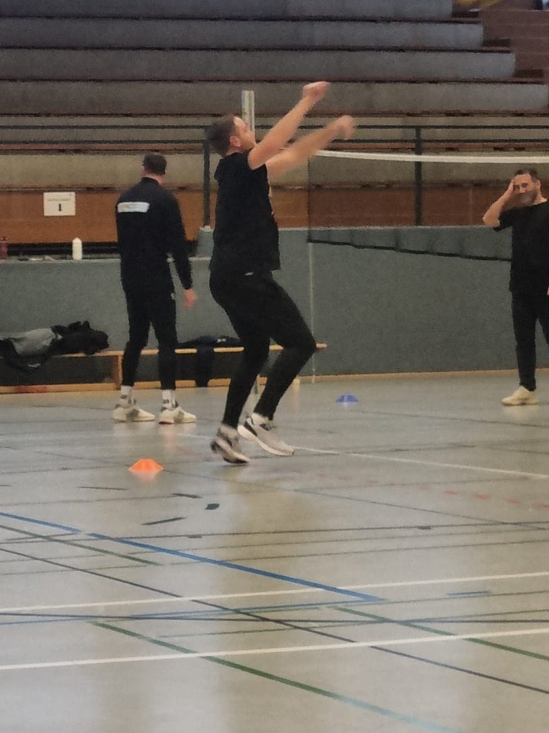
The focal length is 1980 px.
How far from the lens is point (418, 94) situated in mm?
23817

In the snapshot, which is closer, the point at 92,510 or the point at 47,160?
the point at 92,510

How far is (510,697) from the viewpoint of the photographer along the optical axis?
15.4 feet

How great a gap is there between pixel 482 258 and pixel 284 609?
1549 cm

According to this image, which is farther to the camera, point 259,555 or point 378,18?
point 378,18

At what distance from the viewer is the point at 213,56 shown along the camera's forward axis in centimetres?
2402

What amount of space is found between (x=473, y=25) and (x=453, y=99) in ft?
7.83

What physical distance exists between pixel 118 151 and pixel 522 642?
16495 millimetres

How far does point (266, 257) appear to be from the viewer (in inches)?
410

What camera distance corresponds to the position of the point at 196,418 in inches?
563

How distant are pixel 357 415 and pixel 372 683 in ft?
32.4

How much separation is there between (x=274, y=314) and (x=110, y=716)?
5894 mm

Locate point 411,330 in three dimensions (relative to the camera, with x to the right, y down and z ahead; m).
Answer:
(1.43, -0.38, 20.80)

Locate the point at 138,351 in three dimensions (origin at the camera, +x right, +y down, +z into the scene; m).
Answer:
(-0.94, -0.10, 13.72)

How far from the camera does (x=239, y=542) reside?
752 cm

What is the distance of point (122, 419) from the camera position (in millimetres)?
14131

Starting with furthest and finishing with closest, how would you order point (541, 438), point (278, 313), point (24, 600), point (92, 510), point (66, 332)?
1. point (66, 332)
2. point (541, 438)
3. point (278, 313)
4. point (92, 510)
5. point (24, 600)

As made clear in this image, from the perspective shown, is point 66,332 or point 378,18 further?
point 378,18

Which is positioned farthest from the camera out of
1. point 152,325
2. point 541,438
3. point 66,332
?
point 66,332

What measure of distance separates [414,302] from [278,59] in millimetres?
4710

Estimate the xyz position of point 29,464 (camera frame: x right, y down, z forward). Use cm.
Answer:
(-136, 54, 1108)

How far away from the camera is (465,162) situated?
857 inches

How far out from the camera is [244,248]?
34.0 ft
